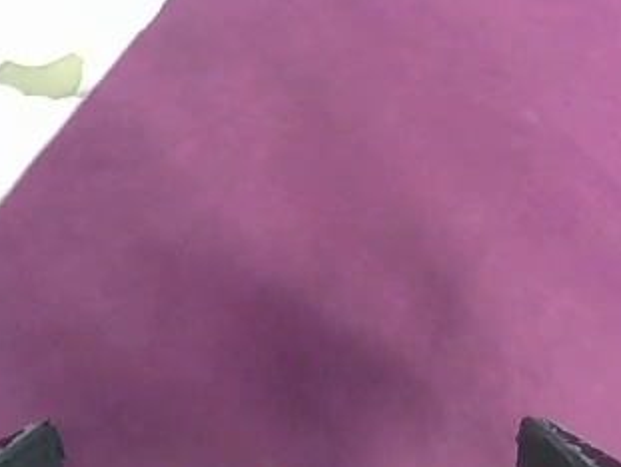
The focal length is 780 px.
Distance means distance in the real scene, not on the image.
The direct distance between the spot at (24, 180) and the spot at (320, 4) works out to 72 mm.
From where the picture was taken, the spot at (228, 42) is about 169 mm away.
The distance between the camera and the spot at (320, 4) comes out to 171 mm.
Seen from the camera, the spot at (228, 142) lies at a depth of 170 mm.
In camera coordinates, the spot at (532, 12) has a depth of 178 mm.
Seen from the camera, the spot at (546, 158) lies at a depth of 180 mm.
The spot at (532, 12) lies at a distance from the spot at (228, 142) of about 74 mm.
